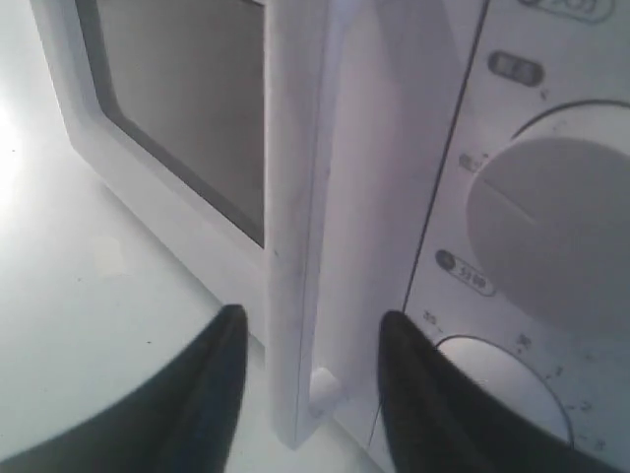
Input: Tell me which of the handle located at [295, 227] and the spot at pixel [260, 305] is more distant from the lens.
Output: spot at pixel [260, 305]
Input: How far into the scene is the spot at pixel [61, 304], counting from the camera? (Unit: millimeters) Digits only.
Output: 304
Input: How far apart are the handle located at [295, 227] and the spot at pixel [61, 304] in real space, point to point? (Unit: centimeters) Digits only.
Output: 23.3
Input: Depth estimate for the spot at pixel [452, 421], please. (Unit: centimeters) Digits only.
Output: 7.2
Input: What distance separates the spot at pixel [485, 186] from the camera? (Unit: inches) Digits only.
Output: 3.9
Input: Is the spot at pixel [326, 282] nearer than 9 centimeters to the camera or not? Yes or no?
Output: no
